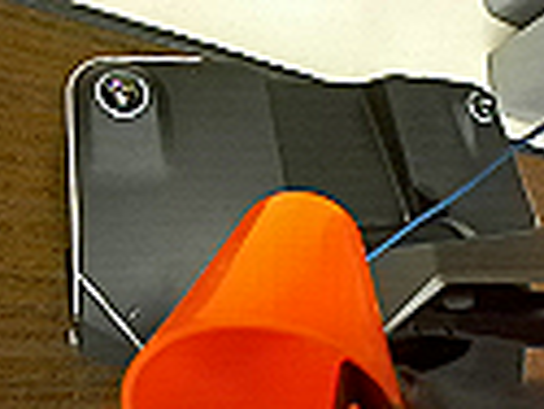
At what distance from the camera does the point at (119, 150) appear in mm? Leave out the unit. -> 437
Given the point at (511, 224) and the point at (241, 263), return the one farther from the camera. -> point at (511, 224)
Which lies at a shorter distance from the camera: the point at (289, 263) or the point at (124, 197)? -> point at (289, 263)
Which of the point at (10, 358) and the point at (437, 289) is at the greater distance from the camera? -> point at (10, 358)
